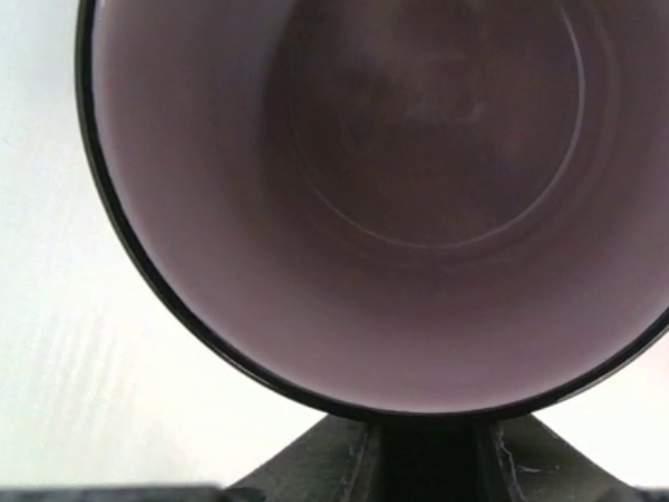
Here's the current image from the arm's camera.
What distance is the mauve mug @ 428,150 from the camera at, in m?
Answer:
0.140m.
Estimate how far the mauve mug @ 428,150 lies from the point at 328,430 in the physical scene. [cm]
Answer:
6.6cm.
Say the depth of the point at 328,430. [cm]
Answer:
10.0cm.
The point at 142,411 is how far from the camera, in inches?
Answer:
9.5in.
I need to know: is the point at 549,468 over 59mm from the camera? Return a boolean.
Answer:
True
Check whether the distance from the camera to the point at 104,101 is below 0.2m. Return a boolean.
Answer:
True
